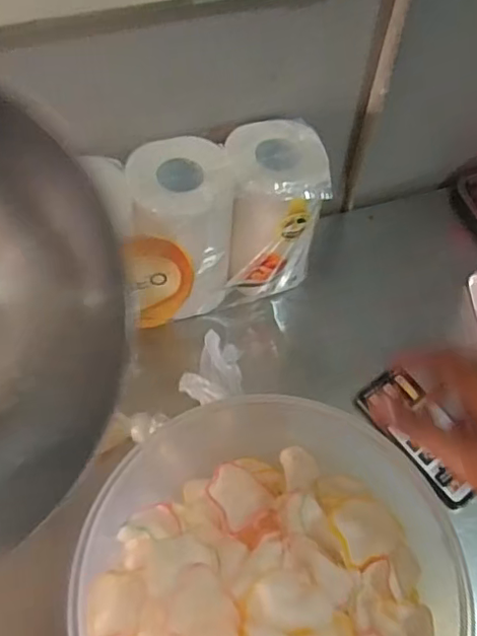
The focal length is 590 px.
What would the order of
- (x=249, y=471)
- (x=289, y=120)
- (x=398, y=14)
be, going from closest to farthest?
(x=249, y=471) < (x=398, y=14) < (x=289, y=120)

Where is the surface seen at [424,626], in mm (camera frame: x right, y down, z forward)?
(131, 217, 421)

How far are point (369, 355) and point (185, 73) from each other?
0.471 meters

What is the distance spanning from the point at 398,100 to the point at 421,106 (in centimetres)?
4.1

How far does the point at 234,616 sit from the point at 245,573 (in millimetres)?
28

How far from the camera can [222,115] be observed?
62.2 centimetres

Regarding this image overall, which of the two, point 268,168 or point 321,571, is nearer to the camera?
point 321,571

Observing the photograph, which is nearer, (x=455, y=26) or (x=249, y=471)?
(x=249, y=471)

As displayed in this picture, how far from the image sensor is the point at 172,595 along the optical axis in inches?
15.81

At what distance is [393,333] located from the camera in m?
0.835

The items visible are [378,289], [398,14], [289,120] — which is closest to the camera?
[398,14]

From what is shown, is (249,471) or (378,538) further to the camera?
(249,471)

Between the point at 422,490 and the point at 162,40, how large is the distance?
461mm

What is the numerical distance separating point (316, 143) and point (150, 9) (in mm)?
212

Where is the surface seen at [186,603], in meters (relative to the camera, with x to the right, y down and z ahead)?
(-0.035, 0.191, 0.401)

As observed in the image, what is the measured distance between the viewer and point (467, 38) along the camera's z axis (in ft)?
2.908

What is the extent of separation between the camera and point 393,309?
838 millimetres

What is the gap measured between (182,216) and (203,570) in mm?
332

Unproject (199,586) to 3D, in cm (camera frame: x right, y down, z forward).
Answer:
(-2.6, 18.3, 40.7)

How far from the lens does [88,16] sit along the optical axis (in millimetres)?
524

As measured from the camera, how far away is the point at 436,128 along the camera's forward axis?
3.191 ft

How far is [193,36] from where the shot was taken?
56.2 cm

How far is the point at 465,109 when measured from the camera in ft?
3.039
